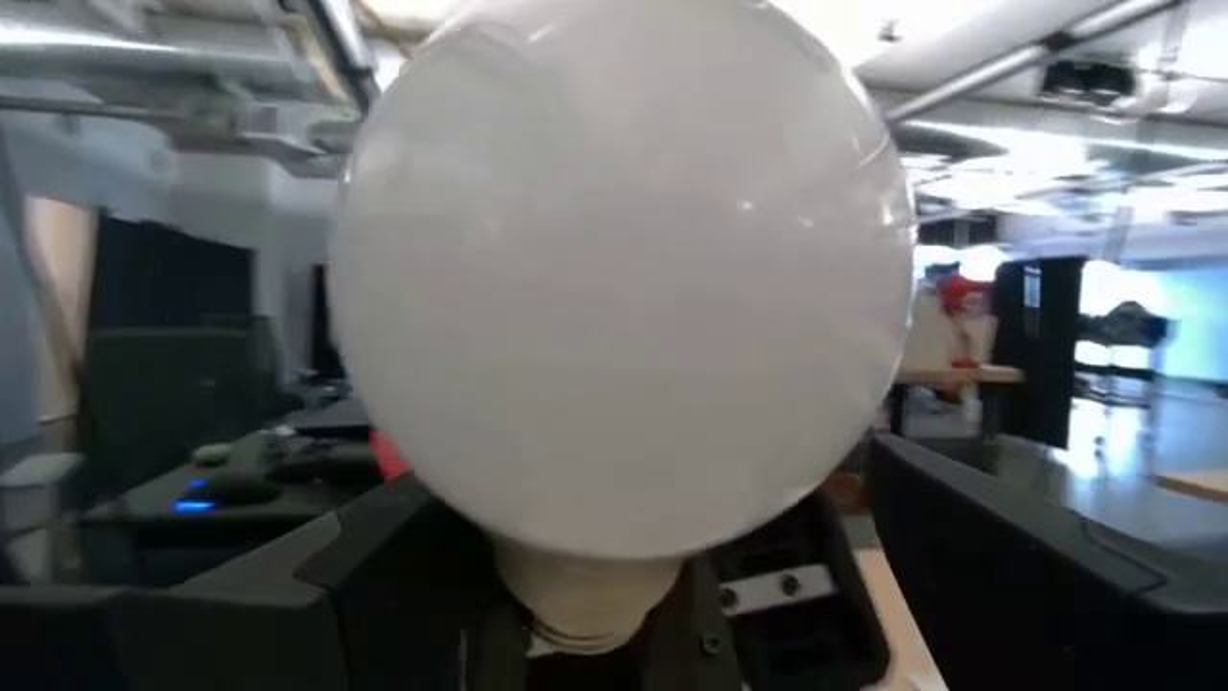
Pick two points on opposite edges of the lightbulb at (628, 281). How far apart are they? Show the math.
Real span ≈ 6.3 cm
Edge pixels: (329, 281), (912, 281)
Span in the image = 912 - 329 = 583 px
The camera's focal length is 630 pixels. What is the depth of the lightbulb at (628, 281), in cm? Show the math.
Distance from the camera = focal length · real span / span in the image = 630 · 6.3 / 583 = 6.8 cm
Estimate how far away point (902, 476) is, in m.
0.09
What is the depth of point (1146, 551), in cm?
6.5
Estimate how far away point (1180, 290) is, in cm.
451.7
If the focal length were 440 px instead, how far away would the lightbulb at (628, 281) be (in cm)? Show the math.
Distance from the camera = focal length · real span / span in the image = 440 · 6.3 / 583 = 4.8 cm
